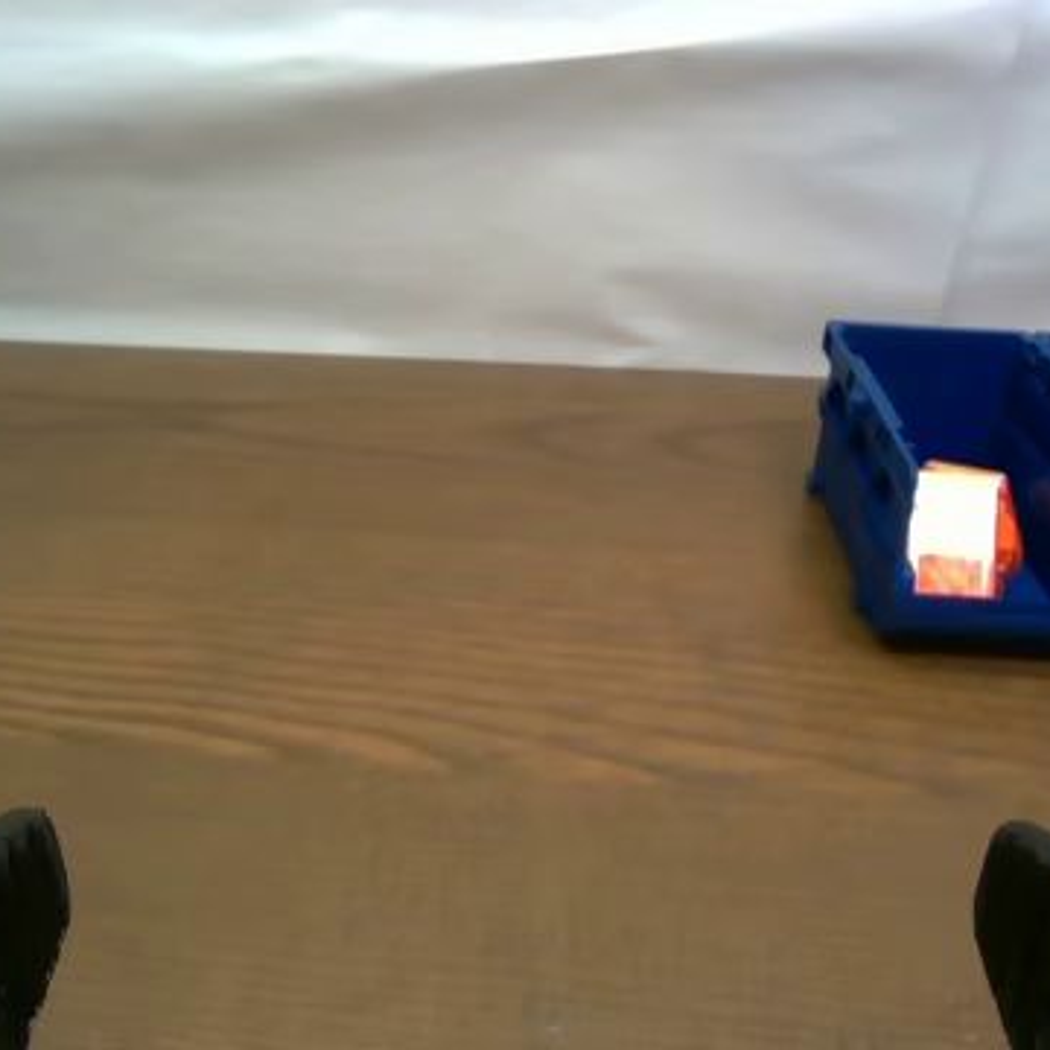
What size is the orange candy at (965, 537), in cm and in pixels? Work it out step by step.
Real span: about 5.3 cm
Opposite edges: (961, 595), (971, 467)
Span in the image = sqrt((971 - 961)^2 + (595 - 467)^2) = 128 px
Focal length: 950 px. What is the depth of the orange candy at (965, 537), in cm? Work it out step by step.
Distance from the camera = focal length * real span / span in the image = 950 * 5.3 / 128 = 39.3 cm
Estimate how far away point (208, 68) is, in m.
0.54
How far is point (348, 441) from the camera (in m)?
0.53
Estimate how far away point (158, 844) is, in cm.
29.8
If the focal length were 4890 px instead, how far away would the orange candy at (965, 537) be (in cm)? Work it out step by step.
Distance from the camera = focal length * real span / span in the image = 4890 * 5.3 / 128 = 202.5 cm
